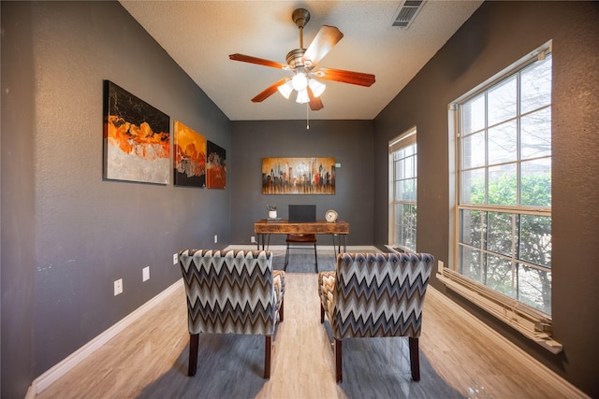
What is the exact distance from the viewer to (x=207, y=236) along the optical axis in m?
3.59

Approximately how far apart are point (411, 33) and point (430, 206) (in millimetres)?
1790

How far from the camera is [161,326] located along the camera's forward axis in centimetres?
192

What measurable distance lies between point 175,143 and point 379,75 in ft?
8.67

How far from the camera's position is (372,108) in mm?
4113

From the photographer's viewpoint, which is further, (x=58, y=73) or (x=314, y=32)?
(x=314, y=32)

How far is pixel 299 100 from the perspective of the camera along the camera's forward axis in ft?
7.47

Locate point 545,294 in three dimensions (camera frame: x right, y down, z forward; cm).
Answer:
(158, 61, 146)

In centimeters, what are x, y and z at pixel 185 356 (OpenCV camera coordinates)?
(-78, 108, 156)

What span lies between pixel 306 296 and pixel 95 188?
210 cm

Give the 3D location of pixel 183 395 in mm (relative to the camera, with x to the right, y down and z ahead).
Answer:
(-637, 1083, 1252)

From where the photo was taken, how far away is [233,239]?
15.4 ft

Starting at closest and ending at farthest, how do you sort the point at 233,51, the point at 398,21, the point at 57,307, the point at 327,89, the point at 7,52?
1. the point at 7,52
2. the point at 57,307
3. the point at 398,21
4. the point at 233,51
5. the point at 327,89

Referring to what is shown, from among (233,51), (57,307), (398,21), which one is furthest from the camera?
(233,51)

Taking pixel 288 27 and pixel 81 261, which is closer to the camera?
pixel 81 261

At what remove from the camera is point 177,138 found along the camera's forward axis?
2629 mm

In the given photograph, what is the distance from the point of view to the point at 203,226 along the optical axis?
3439 mm

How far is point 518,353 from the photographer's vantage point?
4.96ft

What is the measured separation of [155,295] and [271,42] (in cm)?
280

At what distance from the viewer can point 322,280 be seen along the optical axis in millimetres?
1827

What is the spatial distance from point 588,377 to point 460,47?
8.12 ft

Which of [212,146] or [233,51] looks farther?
[212,146]

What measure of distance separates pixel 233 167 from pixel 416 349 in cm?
428
